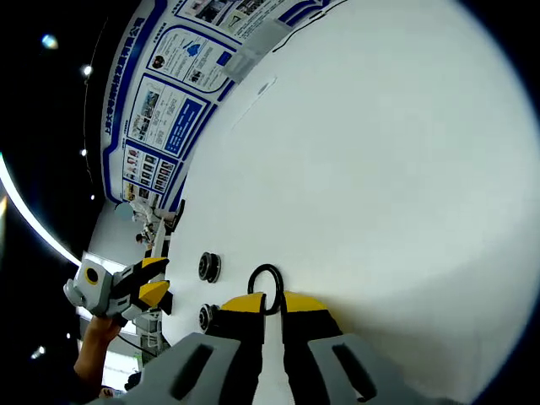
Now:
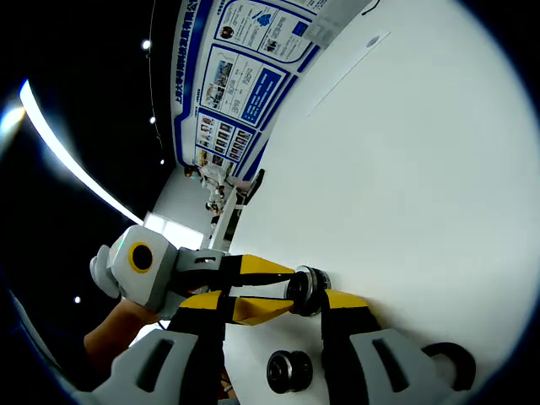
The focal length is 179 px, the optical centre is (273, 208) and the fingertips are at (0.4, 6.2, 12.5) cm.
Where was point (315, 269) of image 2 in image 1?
[212, 254]
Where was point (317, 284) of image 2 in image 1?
[211, 261]
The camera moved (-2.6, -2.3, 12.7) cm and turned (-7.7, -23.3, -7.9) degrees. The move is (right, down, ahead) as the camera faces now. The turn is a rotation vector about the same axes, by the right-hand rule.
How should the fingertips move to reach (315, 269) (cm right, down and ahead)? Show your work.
Match in image 1: (212, 254)
Lens distortion: small
Without the rotation = (212, 254) rotated by (7.7, 23.3, 7.9) degrees = (284, 224)
Shift in y = 224 - 269 = -45 px
Pixels from centre = 224 - 208 = 16 px
Depth = (focal length · move down - pixels from centre · move ahead) / shift = (179 · (-2.3) - 16 · 12.7) / (-45) = (-411.7 - 203.2) / (-45) = -614.9 / (-45) = 13.7 cm
Right of the camera ≈ 3.4 cm
Down from the camera ≈ 5.0 cm
From the fingertips = (right, down, depth) - fingertips = (3.4, 5.0, 13.7) - (0.4, 6.2, 12.5) = (3.0, -1.2, 1.2) cm
Between the fingers? maybe
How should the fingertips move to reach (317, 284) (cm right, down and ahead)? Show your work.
Match in image 1: (211, 261)
Lens distortion: small
Without the rotation = (211, 261) rotated by (7.7, 23.3, 7.9) degrees = (282, 230)
Shift in y = 230 - 284 = -54 px
Pixels from centre = 230 - 208 = 22 px
Depth = (focal length · move down - pixels from centre · move ahead) / shift = (179 · (-2.3) - 22 · 12.7) / (-54) = (-411.7 - 279.4) / (-54) = -691.1 / (-54) = 12.8 cm
Right of the camera ≈ 3.4 cm
Down from the camera ≈ 5.9 cm
From the fingertips = (right, down, depth) - fingertips = (3.4, 5.9, 12.8) - (0.4, 6.2, 12.5) = (3.0, -0.3, 0.3) cm
Between the fingers? maybe
